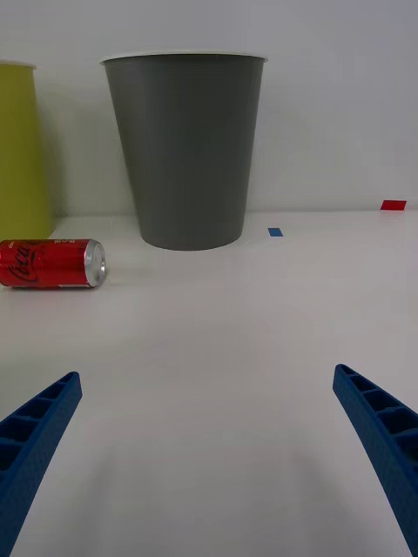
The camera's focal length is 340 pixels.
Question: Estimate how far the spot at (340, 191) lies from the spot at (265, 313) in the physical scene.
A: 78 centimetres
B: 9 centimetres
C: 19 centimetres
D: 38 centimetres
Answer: D

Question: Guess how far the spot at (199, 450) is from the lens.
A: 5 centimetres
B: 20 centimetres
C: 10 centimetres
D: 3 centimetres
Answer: B

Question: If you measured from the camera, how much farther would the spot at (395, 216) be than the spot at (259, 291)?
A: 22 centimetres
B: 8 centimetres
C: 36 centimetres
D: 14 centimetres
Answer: A

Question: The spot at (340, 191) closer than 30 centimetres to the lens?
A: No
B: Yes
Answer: A

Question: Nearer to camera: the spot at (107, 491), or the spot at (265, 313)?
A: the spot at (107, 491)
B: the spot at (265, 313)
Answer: A

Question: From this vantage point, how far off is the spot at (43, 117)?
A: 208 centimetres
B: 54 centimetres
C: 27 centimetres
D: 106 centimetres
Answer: B

